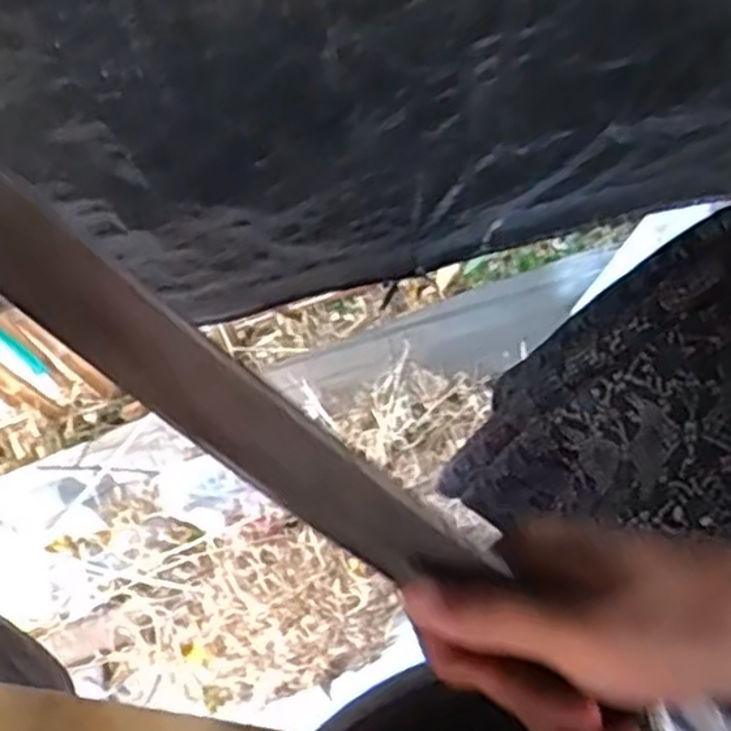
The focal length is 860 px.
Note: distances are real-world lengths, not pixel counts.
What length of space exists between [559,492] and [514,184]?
0.809 feet

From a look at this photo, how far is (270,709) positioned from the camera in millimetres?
967

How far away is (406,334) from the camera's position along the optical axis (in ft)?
3.887

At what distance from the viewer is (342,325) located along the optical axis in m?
1.328

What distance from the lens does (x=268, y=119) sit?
21.76 inches

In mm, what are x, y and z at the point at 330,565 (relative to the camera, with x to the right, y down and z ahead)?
(-45, 260, 1080)

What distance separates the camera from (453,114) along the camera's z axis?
616 mm

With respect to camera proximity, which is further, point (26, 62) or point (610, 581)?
point (26, 62)

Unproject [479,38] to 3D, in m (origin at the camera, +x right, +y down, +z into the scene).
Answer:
(0.068, -0.196, 0.557)

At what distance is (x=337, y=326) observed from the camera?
1329 millimetres

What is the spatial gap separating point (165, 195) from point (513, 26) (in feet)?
0.778

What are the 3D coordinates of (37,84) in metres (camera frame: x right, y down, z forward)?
(-0.168, -0.140, 0.451)

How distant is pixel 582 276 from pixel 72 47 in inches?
33.88

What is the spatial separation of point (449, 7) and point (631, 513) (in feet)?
0.999

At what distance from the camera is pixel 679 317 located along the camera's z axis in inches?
16.61

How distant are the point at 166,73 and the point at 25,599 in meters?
0.881

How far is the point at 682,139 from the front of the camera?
695mm

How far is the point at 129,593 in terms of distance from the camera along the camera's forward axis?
112.9 centimetres

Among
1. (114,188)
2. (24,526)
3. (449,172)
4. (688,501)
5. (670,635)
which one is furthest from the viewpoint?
(24,526)

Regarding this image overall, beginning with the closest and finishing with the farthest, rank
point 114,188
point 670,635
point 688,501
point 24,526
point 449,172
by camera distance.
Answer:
point 670,635 < point 688,501 < point 114,188 < point 449,172 < point 24,526

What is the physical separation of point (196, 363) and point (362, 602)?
2.772 ft

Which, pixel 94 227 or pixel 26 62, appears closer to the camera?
pixel 26 62
